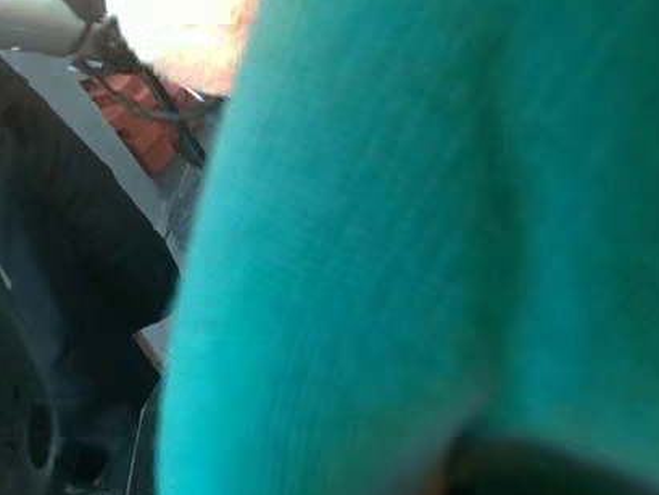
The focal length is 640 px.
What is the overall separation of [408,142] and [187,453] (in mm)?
35

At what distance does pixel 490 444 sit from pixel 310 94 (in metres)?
0.037

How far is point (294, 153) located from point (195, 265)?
14 mm

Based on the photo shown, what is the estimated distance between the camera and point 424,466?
0.203ft

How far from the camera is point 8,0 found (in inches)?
12.42

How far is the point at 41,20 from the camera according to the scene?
1.121 feet

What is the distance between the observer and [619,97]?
5.1cm

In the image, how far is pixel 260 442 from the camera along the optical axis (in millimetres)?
58

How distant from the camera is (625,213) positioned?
5.4 cm

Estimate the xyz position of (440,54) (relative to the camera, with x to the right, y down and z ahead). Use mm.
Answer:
(9, -15, 50)

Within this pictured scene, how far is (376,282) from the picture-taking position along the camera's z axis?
5.5 cm

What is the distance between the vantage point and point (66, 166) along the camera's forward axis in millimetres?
708

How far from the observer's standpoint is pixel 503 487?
2.66 inches

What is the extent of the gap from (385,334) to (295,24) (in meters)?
0.027

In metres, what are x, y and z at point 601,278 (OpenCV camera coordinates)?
(0.022, 0.002, 0.056)

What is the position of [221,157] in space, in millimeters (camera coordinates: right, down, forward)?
(-9, -8, 53)
